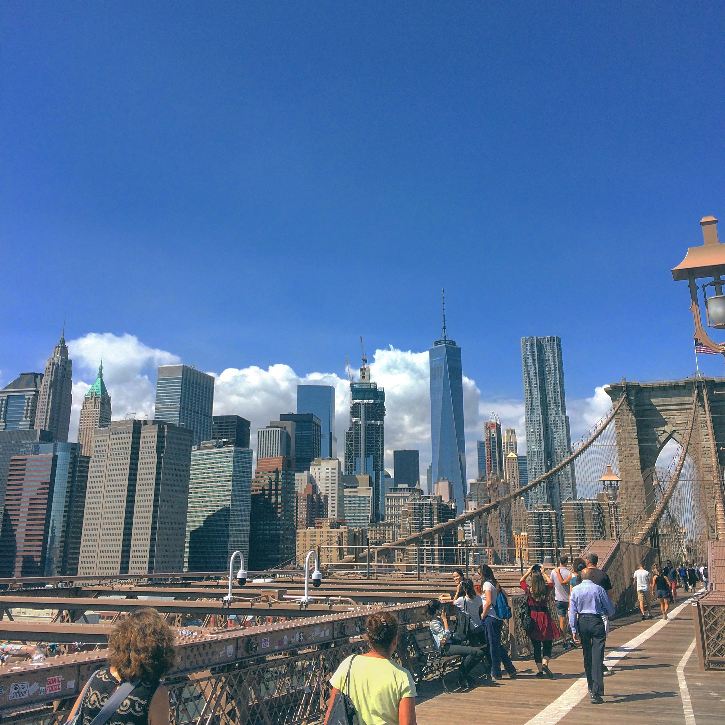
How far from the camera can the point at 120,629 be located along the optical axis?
3566 millimetres

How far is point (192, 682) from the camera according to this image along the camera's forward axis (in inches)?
209

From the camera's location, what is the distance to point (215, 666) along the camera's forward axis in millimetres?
5547

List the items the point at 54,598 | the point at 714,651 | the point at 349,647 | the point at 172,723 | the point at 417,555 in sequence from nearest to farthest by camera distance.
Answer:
the point at 172,723
the point at 349,647
the point at 714,651
the point at 54,598
the point at 417,555

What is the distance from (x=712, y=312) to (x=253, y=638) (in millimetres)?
7633

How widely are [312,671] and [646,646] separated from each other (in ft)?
28.6

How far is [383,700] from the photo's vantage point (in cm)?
412

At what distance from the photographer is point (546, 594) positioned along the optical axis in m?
10.0

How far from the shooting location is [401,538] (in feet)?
169

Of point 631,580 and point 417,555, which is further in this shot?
point 417,555

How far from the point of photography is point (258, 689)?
598 centimetres

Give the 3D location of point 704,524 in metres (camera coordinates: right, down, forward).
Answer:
(20.88, 9.90, 38.31)

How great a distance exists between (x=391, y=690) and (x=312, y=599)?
1025 cm

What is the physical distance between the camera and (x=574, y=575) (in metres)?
12.0

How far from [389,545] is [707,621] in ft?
97.7

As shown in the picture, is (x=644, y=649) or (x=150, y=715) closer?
(x=150, y=715)

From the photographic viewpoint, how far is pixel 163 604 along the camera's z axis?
47.3 ft

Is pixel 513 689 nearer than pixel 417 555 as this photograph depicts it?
Yes

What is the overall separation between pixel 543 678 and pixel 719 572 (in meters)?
7.36

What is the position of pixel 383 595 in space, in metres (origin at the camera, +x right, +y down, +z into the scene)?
(0.57, 6.32, 17.02)

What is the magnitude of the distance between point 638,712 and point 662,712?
10.9 inches

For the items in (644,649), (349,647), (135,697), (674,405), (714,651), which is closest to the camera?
(135,697)

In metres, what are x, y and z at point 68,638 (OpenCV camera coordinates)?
(-4.29, 4.03, 9.16)
